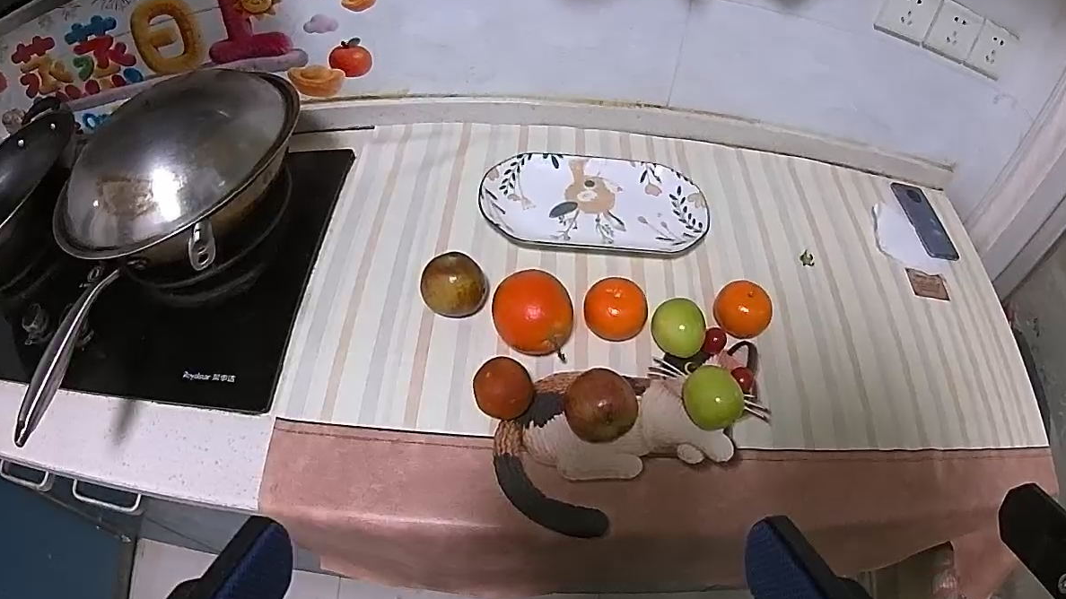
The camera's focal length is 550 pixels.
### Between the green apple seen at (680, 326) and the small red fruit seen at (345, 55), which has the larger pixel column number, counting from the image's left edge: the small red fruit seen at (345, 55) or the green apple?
the green apple

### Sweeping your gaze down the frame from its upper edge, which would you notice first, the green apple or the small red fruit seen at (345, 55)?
the small red fruit

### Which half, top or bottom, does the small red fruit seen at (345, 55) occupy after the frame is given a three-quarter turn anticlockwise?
top

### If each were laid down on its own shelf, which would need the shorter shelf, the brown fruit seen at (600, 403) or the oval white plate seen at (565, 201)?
the brown fruit

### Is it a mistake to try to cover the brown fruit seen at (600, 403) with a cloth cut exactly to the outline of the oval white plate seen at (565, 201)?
no

